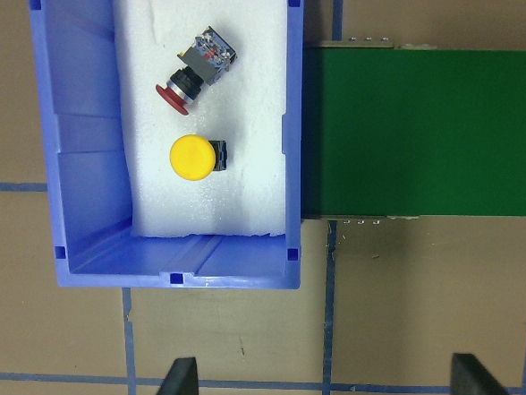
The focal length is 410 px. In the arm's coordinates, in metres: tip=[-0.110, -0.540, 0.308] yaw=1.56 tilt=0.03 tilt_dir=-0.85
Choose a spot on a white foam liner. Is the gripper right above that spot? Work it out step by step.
White foam liner: at (259, 193)
Where the gripper would land: (307, 231)
Offset right in the picture: about -0.049 m
Offset up in the picture: about 0.046 m
Picture right, in the arm's axes = (cos(yaw), sin(yaw)) = (cos(1.56), sin(1.56)) = (0.011, 1.000)
Picture up, in the arm's axes = (-sin(yaw), cos(yaw)) = (-1.000, 0.011)
Move = offset right * picture right + offset up * picture up = -0.049 * (0.011, 1.000) + 0.046 * (-1.000, 0.011) = (-0.047, -0.048) m
New position = tip + move = (-0.110, -0.540) + (-0.047, -0.048) = (-0.157, -0.588) m
Length of the move = sqrt((-0.047)^2 + (-0.048)^2) = 0.067 m
Lined up (within 0.02 m)? 0.067 >= 0.02, so no
